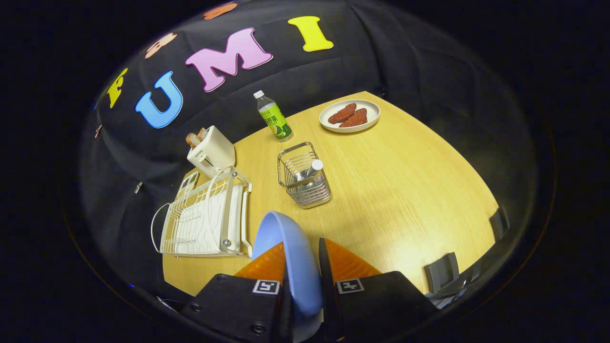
distance from camera to the wooden table near (405, 190)? Use a full sentence.
Answer: The scene depth at the wooden table near (405, 190) is 24.8 cm.
Work out how far the spot at pixel (365, 211) is from the camera's viewpoint. Use a full sentence.
Answer: The spot at pixel (365, 211) has a depth from the camera of 25.9 cm.
Tell me the distance between the spot at pixel (366, 224) and the wooden table near (405, 190). Use a full sentence.
Answer: The real-world distance between the spot at pixel (366, 224) and the wooden table near (405, 190) is approximately 10.3 cm.
The spot at pixel (243, 222) or the spot at pixel (350, 115), which one's closer? Use a full sentence.
Answer: Of the spot at pixel (350, 115) and the spot at pixel (243, 222), the lower depth value goes to the spot at pixel (243, 222).
If you measured straight from the spot at pixel (241, 90) to the spot at pixel (350, 115) with a ruler, what would you get? Use a full sentence.
Answer: In the real scene, the spot at pixel (241, 90) and the spot at pixel (350, 115) are separated by 49.3 cm, point to point.
